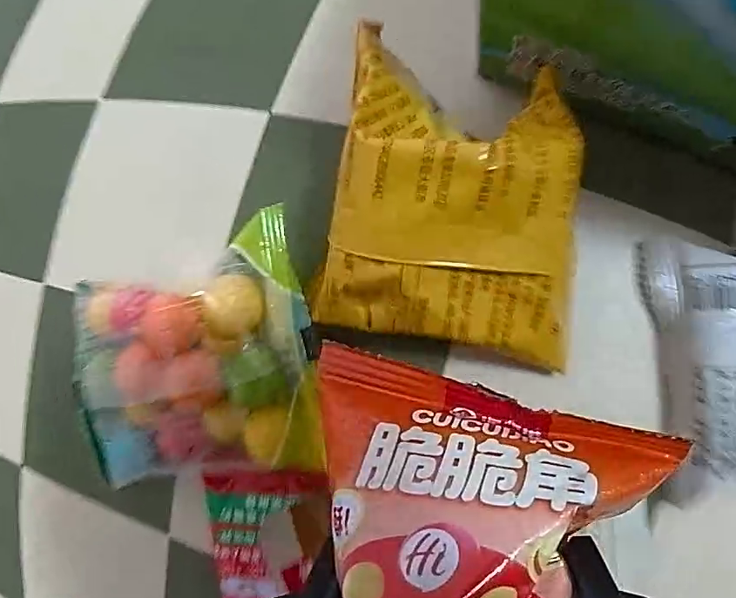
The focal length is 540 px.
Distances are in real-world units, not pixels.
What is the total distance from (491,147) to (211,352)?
0.293 feet

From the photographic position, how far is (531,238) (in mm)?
124

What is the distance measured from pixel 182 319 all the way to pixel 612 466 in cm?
11.4

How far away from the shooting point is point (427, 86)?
0.527 ft

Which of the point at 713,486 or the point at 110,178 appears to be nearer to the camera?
the point at 713,486

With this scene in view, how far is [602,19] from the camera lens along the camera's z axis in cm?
9.9

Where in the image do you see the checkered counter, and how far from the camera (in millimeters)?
[122, 62], 184 millimeters

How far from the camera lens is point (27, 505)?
0.587 ft

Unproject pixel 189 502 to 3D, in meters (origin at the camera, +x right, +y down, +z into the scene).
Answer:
(-0.062, 0.065, 0.165)

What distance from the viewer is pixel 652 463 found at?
0.305ft

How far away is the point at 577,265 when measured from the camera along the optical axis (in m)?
0.148

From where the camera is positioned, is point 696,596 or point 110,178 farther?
point 110,178

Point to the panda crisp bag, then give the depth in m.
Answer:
(479,558), 0.082 m

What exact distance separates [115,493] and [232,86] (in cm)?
14.7

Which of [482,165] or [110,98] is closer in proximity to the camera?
[482,165]

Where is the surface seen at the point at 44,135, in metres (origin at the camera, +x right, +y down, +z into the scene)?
(-0.136, -0.075, 0.189)

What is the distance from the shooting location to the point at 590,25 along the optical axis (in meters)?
0.104

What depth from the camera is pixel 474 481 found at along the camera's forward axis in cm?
9.1

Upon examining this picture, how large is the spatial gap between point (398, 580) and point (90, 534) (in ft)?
0.495
